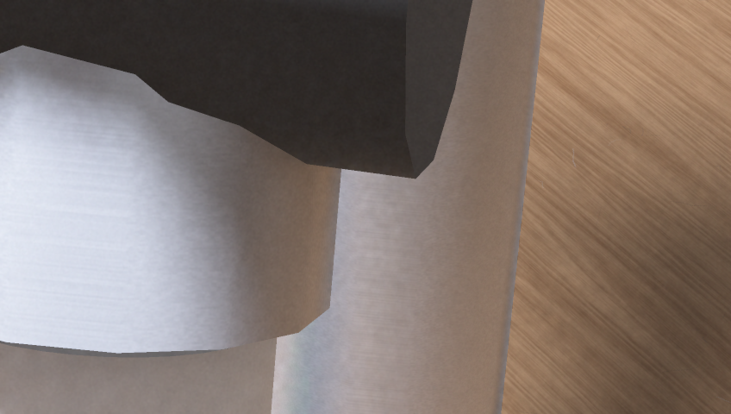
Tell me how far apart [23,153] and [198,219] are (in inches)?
1.02

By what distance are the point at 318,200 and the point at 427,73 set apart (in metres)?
0.027

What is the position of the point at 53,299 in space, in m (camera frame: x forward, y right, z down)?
(0.352, -0.044, 0.013)

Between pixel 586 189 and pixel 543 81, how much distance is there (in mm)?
94

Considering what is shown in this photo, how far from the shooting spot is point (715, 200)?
3.883 ft

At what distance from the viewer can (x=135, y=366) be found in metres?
0.363

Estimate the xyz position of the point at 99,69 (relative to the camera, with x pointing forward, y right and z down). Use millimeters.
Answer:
(345, -36, -19)

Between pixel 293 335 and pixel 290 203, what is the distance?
0.337 metres

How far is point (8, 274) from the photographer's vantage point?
1.155ft

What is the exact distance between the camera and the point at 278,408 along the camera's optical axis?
2.340 ft

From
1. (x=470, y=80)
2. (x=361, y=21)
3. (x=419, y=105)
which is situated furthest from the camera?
(x=470, y=80)

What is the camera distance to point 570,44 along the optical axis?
1.291m

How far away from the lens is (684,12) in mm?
1321

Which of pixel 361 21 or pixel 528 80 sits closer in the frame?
pixel 361 21

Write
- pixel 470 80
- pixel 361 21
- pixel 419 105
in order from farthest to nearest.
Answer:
pixel 470 80
pixel 419 105
pixel 361 21

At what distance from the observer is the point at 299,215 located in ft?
1.199

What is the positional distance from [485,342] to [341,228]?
0.185 ft

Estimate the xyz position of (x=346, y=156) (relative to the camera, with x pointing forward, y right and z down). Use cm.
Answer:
(35.8, -0.3, -0.7)

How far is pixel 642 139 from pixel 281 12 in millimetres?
904

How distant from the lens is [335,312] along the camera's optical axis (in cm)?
68.7

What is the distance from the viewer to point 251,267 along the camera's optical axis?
0.360 meters

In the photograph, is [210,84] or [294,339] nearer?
[210,84]

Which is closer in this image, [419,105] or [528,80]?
[419,105]
